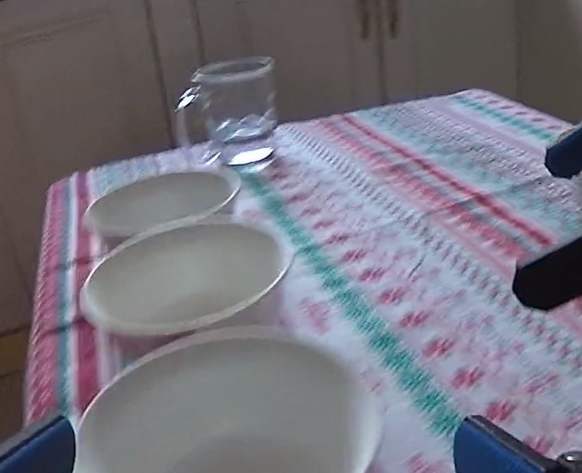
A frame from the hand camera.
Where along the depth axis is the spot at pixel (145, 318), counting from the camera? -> approximately 32.2 cm
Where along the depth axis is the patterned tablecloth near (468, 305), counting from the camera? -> approximately 33.7 cm
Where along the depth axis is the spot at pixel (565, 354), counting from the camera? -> approximately 28.3 cm
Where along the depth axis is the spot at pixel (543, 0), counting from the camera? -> approximately 117.4 cm
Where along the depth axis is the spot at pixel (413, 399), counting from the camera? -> approximately 27.3 cm
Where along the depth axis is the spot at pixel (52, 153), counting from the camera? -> approximately 107.4 cm
